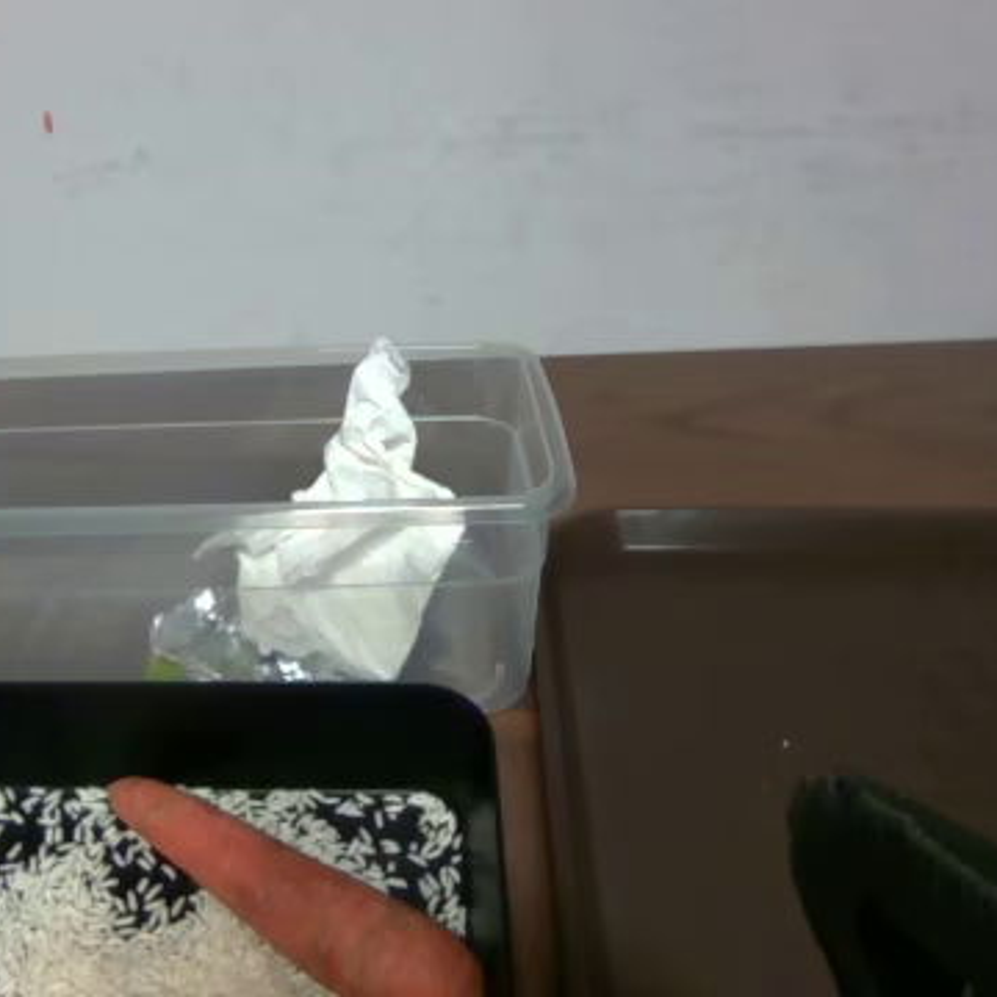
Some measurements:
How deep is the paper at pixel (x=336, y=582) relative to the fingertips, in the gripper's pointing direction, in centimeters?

18.5

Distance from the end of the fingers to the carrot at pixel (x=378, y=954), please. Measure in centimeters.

15.5

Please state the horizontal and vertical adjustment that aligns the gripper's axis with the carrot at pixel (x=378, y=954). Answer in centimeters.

right 0.3 / down 13.2

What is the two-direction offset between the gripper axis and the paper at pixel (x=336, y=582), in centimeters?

left 1.1 / down 8.4

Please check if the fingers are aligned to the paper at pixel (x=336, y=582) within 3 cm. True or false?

false

